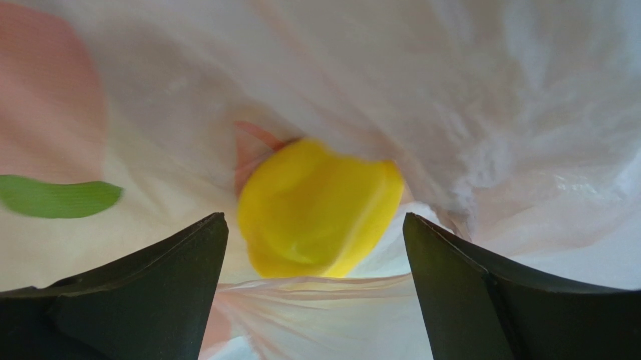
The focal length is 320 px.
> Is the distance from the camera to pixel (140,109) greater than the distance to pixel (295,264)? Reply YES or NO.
NO
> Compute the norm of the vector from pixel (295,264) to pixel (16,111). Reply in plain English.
Looks like 13.4 centimetres.
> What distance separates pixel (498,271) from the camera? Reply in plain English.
7.6 centimetres from the camera.
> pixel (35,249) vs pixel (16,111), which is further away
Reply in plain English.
It would be pixel (35,249).
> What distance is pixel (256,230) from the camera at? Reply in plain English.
17.3 centimetres from the camera.
